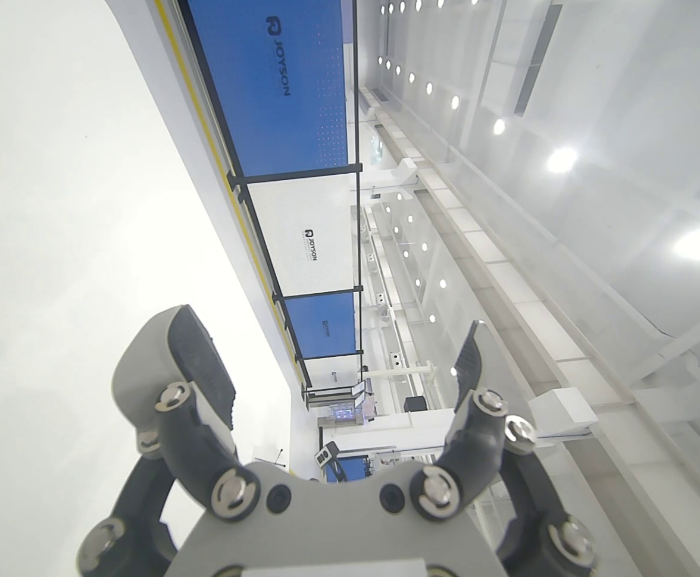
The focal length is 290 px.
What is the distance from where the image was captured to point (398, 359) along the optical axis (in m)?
5.905

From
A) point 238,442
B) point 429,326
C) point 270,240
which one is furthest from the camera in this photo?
point 429,326

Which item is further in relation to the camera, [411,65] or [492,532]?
[411,65]

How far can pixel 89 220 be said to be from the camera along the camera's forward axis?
229 millimetres

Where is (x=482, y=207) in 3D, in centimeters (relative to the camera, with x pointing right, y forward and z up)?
(238.2, 508.0, 144.3)

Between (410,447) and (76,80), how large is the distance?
533.3 cm

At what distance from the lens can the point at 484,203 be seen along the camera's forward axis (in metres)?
5.040

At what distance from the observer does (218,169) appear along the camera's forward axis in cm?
198.6

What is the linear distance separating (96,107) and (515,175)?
520.7 cm

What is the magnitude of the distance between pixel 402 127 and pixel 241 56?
251.35 inches

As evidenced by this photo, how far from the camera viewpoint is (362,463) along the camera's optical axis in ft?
15.079

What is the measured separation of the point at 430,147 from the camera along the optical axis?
6.295m

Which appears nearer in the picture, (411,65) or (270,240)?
(270,240)

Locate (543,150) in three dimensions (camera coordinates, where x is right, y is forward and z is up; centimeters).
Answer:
(261.4, 389.6, 187.5)

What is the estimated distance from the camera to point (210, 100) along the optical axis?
189.8 centimetres

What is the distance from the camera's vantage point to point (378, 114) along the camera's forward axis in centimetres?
751.3

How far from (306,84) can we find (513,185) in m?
3.788

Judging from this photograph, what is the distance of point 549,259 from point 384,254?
12.245 feet

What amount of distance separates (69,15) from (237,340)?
461 mm

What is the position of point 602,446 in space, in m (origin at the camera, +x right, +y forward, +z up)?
(2.925, 3.047, -1.826)

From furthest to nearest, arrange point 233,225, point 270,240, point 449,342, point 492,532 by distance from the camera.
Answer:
point 449,342, point 492,532, point 270,240, point 233,225

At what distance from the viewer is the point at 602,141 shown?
3.177m

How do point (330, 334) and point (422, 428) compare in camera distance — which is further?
point (422, 428)
